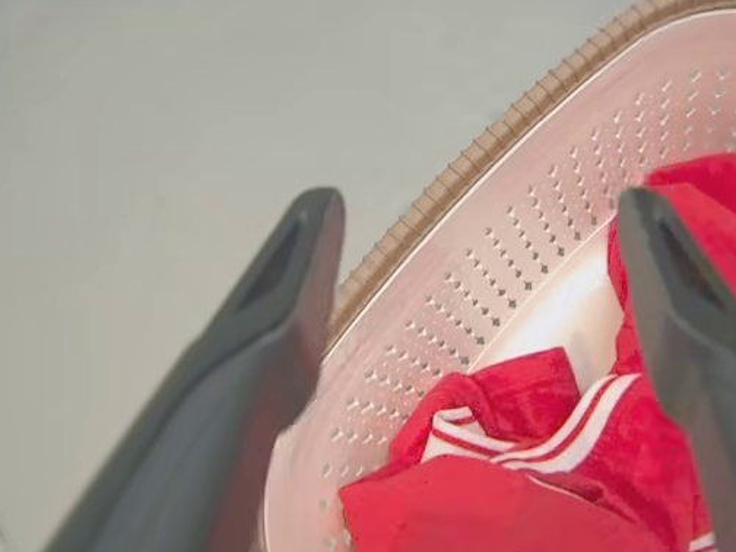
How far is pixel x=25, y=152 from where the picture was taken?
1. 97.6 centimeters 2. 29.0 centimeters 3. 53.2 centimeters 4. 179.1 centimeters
3
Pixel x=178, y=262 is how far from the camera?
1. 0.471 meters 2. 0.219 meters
1
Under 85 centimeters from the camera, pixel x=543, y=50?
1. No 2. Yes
2
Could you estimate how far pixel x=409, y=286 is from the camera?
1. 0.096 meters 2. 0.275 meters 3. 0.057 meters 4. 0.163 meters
2
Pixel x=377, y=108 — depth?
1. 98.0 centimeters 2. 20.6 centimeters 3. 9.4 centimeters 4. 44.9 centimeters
4
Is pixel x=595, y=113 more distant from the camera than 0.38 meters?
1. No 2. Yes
1
